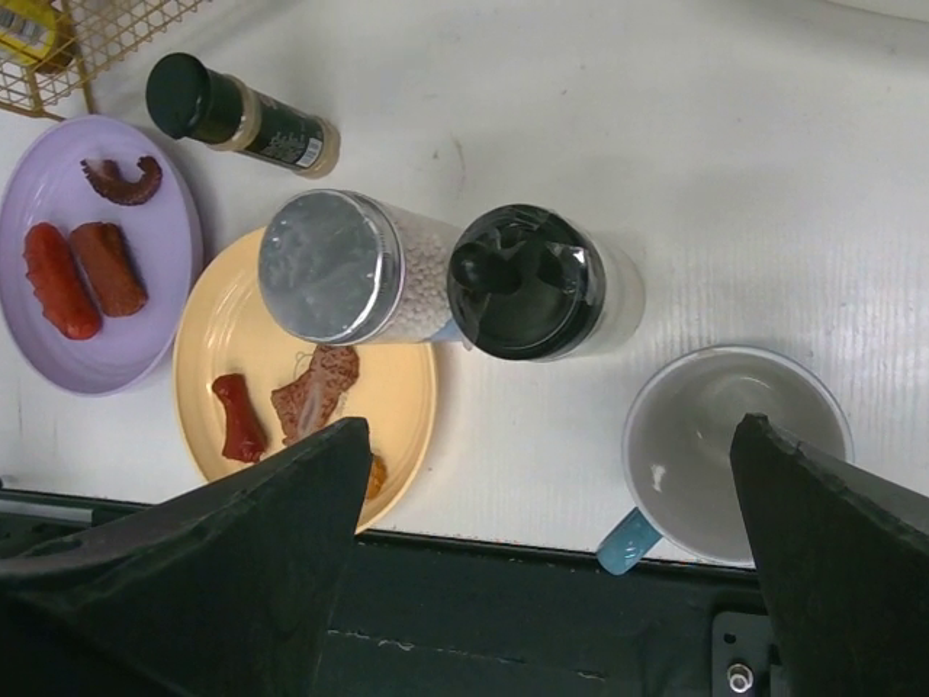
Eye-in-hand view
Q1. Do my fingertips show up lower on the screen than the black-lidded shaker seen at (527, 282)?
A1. Yes

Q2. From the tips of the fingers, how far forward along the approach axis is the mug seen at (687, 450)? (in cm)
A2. 5.6 centimeters

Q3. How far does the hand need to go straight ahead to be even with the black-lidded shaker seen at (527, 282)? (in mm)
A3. 93 millimeters

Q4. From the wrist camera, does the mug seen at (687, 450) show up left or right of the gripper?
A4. Right

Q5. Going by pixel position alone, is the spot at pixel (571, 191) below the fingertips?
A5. No

